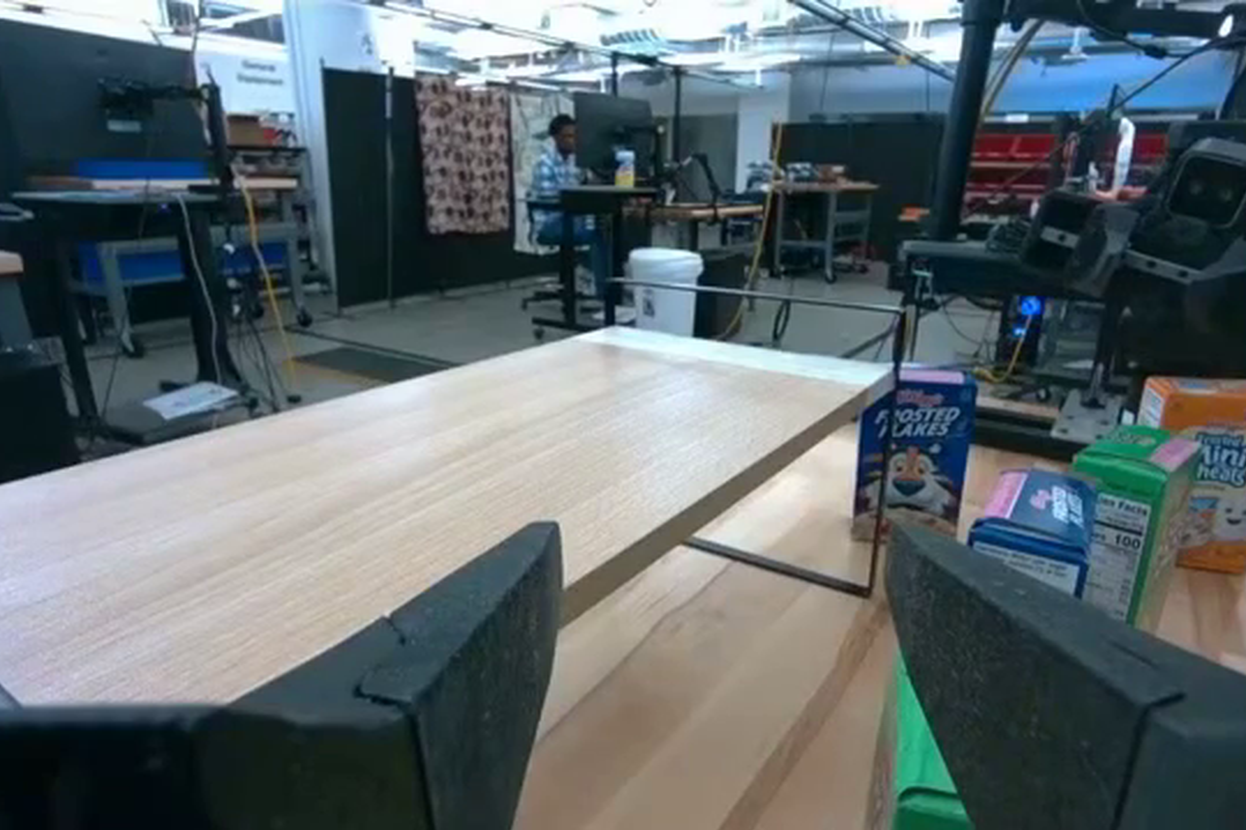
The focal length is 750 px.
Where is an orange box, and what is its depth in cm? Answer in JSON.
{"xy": [1230, 415], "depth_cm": 47.0}
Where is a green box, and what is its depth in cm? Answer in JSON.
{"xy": [1138, 461], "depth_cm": 35.2}
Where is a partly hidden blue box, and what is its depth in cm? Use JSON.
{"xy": [1034, 528], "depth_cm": 28.3}
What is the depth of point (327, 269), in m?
4.866
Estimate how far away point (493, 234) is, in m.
5.747
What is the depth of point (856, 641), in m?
0.421
